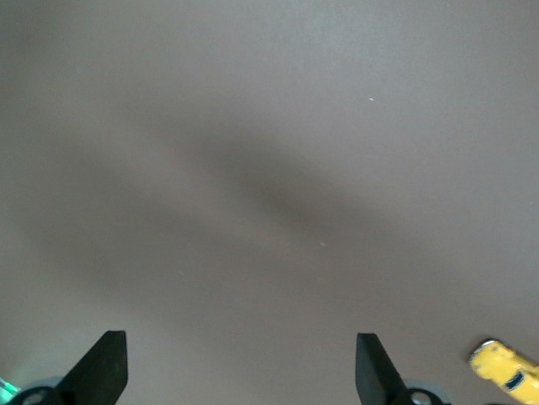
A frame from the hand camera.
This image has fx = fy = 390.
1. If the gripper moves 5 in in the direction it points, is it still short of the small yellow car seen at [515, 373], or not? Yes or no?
yes
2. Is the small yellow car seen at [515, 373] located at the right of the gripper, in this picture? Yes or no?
yes
